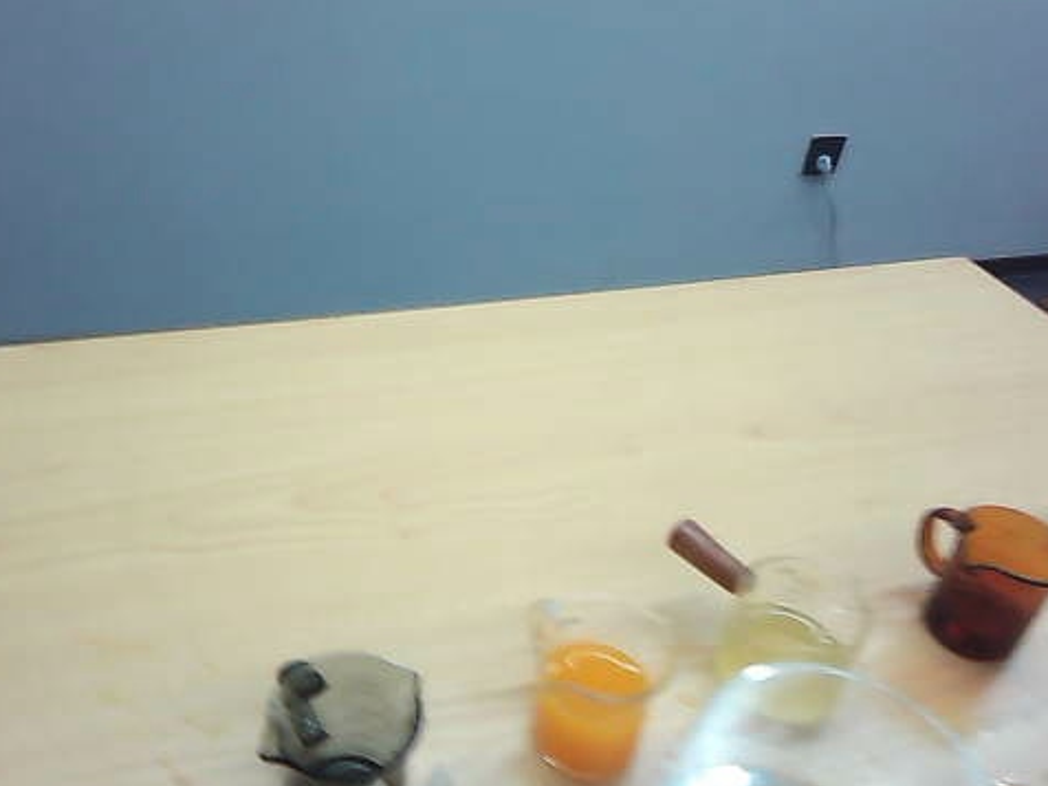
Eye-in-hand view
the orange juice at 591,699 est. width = 45 mm.
